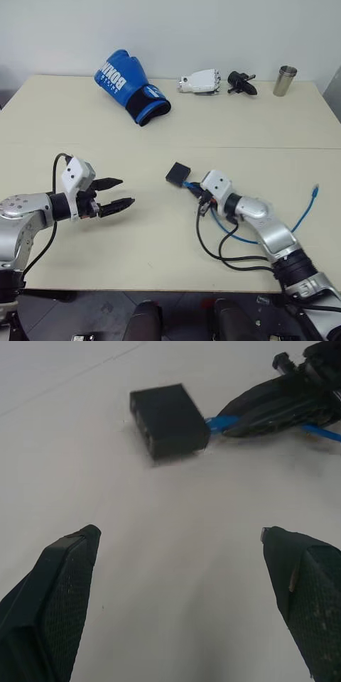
which nearer point (337, 605) vs the box at pixel (169, 420) = Point (337, 605).
which nearer point (288, 396) vs point (268, 543) = Point (268, 543).
which nearer point (110, 367) vs point (46, 582) = Point (46, 582).
